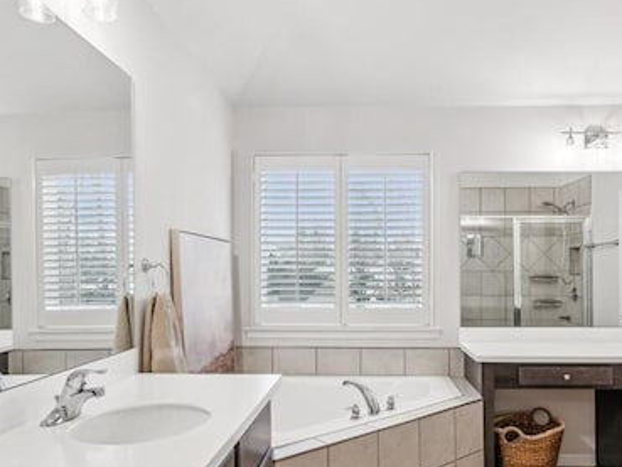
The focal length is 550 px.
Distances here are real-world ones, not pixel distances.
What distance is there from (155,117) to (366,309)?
174 cm

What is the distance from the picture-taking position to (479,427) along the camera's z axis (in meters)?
2.77

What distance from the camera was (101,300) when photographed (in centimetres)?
188

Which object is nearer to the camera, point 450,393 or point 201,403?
point 201,403

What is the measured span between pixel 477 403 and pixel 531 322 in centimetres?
83

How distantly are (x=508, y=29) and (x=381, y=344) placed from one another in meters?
1.90

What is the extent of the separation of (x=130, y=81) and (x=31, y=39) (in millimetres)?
559

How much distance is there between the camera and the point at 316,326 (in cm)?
347

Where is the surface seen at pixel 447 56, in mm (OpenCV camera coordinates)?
(756, -963, 3091)

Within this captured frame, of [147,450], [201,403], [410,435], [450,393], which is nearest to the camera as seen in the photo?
[147,450]

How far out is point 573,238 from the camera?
11.0 feet

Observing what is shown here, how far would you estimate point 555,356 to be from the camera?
2850 mm

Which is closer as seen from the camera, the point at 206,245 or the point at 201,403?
the point at 201,403

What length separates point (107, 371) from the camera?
185 cm

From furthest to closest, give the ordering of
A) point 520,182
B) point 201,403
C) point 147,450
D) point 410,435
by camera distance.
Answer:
point 520,182 → point 410,435 → point 201,403 → point 147,450

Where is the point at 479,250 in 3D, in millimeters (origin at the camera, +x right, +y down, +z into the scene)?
(1056, 109, 3398)

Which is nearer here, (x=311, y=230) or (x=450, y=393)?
(x=450, y=393)

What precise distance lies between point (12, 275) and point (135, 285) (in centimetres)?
62

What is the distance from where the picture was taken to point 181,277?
2493mm

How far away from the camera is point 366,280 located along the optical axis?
346cm

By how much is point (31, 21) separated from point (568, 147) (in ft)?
9.93

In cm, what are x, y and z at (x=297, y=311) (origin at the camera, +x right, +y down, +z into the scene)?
(-8, 50, 349)

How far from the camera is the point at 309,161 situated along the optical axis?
11.7ft
